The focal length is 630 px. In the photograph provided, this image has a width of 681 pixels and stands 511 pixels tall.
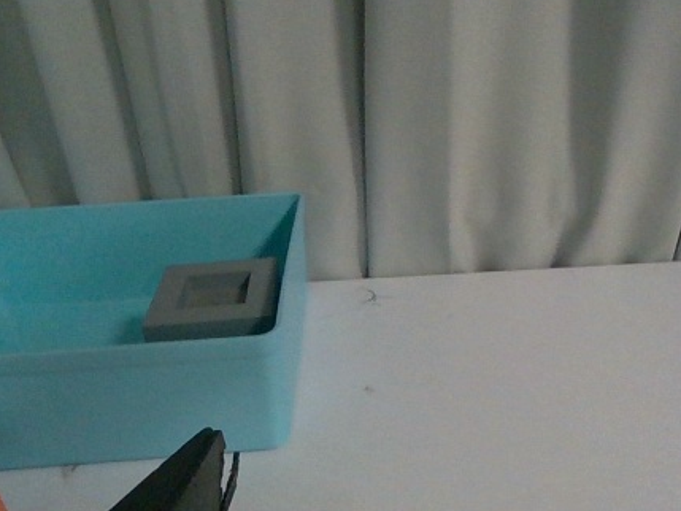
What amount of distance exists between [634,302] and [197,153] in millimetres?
423

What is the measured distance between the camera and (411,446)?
17.17 inches

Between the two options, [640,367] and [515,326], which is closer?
[640,367]

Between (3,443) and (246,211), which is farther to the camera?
(246,211)

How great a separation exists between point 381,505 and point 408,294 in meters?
0.253

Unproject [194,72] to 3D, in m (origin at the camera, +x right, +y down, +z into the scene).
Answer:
(-0.119, -0.151, 0.544)

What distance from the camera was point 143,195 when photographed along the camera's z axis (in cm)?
62.1

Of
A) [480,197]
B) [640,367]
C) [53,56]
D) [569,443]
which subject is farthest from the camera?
[480,197]

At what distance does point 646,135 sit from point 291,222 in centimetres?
33.8

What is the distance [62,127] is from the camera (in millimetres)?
570

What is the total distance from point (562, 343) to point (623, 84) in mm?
230

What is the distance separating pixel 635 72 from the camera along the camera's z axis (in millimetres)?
526

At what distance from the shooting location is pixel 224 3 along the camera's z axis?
1.704 feet

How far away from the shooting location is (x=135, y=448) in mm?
439

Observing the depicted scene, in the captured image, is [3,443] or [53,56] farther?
[53,56]

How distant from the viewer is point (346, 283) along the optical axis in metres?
0.640

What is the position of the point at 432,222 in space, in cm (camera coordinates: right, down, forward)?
(8.9, -3.1, 60.7)

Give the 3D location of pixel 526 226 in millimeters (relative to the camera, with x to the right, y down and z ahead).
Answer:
(183, -29, 612)

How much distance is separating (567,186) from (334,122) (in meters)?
0.233

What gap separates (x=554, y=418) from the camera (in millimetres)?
446

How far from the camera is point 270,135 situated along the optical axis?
0.569 m

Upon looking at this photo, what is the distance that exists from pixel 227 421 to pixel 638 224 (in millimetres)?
444

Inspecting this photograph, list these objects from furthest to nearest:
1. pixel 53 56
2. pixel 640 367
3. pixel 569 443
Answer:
pixel 53 56 > pixel 640 367 > pixel 569 443
